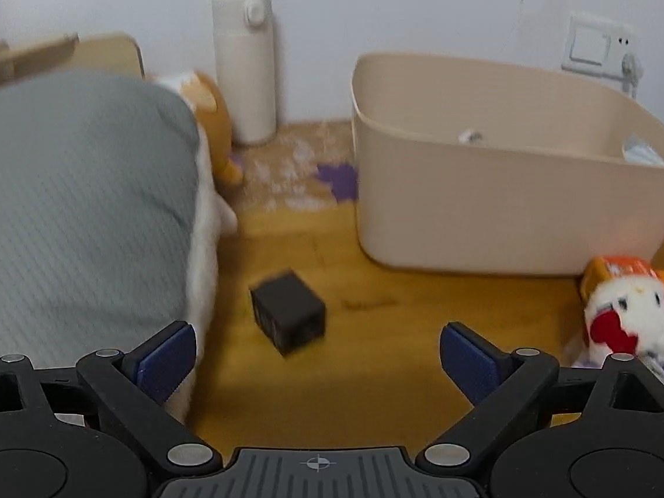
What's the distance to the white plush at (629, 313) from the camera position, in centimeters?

It's roughly 21.0cm from the lens.

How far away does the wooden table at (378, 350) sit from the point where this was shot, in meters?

The depth is 0.273m.

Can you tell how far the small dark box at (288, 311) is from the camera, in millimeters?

About 258mm from the camera.

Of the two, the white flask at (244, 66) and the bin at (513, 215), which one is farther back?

It's the white flask.

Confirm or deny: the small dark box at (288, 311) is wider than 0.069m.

No

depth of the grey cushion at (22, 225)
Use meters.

0.181m.

